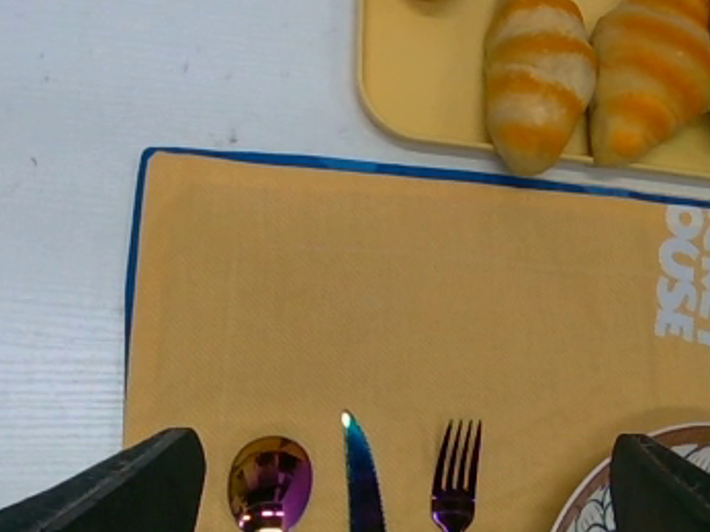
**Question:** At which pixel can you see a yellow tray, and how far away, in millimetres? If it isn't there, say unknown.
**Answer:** x=404, y=66, 462mm

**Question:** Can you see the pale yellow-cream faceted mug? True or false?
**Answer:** false

